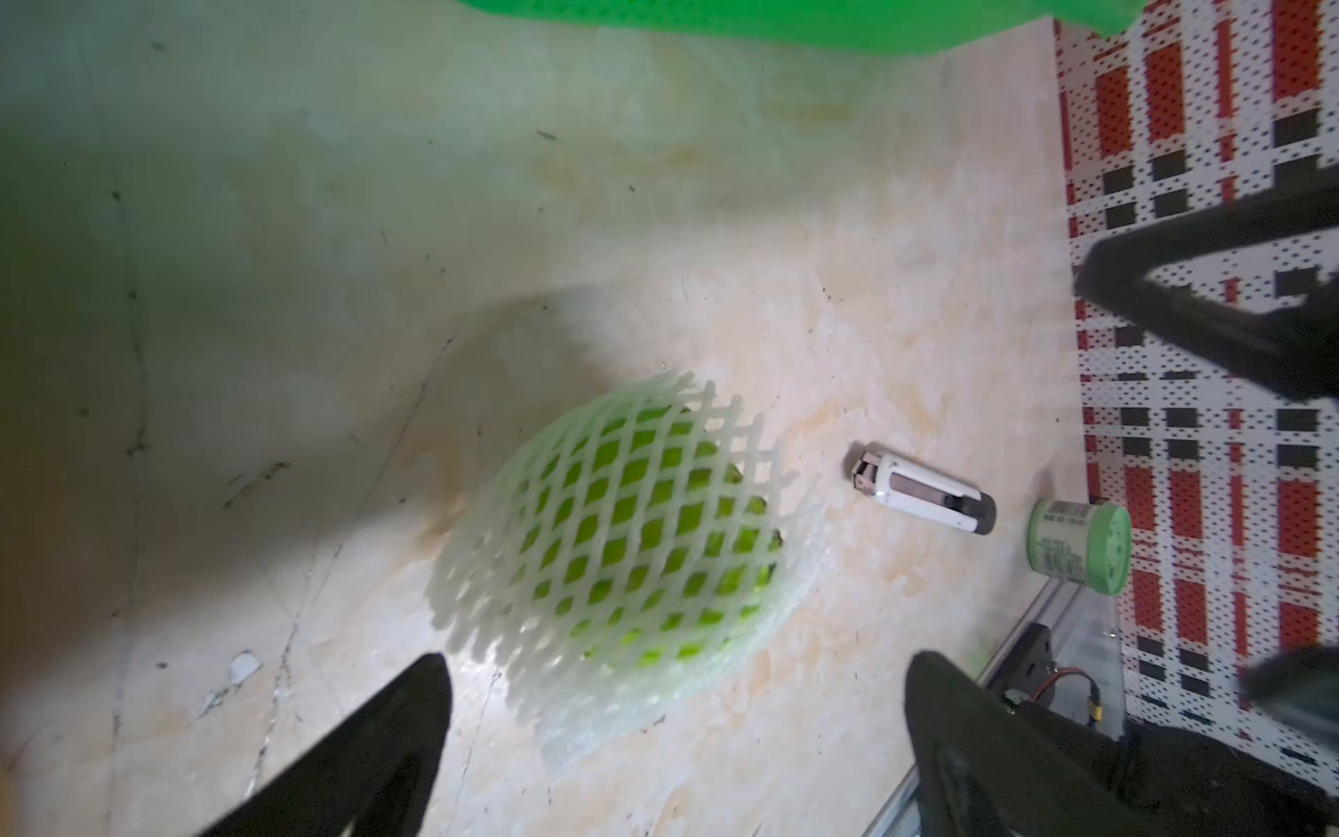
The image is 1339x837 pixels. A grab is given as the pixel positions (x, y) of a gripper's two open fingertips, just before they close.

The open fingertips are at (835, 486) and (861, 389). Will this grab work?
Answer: No

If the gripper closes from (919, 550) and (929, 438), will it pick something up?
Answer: Yes

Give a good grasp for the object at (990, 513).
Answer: [[918, 536], [931, 455]]

